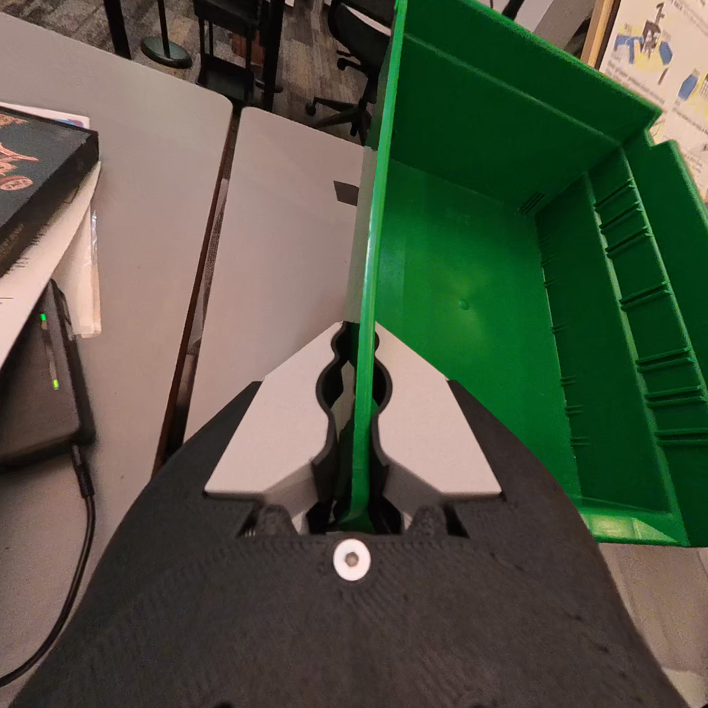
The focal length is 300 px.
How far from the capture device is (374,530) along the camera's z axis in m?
0.10

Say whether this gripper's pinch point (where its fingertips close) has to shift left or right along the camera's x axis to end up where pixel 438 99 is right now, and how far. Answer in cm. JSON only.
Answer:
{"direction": "right", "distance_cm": 6.3}

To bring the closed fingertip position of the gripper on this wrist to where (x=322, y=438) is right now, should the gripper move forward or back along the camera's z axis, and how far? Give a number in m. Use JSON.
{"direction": "back", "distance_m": 0.076}

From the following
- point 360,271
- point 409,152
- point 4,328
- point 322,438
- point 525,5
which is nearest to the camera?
point 322,438

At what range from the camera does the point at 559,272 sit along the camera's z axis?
10.14 inches

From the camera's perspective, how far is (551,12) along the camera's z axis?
11.075 feet

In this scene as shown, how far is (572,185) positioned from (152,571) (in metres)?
0.36

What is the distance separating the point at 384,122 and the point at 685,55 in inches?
18.16

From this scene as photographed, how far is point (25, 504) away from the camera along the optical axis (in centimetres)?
16.9

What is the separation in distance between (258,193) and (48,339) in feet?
0.91

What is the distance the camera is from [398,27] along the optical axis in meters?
0.16

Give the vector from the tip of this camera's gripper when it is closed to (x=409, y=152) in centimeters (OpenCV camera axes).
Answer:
(4.7, -15.7, 10.2)

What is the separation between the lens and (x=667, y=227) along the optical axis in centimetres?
19.7

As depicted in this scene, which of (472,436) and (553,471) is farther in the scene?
(553,471)

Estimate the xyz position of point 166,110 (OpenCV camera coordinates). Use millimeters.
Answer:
(-241, -313, 383)

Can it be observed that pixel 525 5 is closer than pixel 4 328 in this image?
No

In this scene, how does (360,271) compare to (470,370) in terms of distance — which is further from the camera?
(470,370)

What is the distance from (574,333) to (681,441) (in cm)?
9.5

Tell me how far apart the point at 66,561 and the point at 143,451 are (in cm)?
6.4

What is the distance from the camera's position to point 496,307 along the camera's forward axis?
243 mm

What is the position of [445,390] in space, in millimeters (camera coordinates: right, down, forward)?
(28, 11, 90)

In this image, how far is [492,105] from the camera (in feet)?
0.72

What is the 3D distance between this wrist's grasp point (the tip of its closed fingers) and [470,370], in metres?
0.11

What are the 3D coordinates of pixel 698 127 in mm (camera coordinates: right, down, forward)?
(430, -283, 371)

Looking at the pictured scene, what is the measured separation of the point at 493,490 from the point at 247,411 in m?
0.06

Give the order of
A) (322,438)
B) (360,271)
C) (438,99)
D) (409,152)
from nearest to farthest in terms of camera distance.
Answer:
(322,438), (360,271), (438,99), (409,152)

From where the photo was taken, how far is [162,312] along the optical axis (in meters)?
0.25
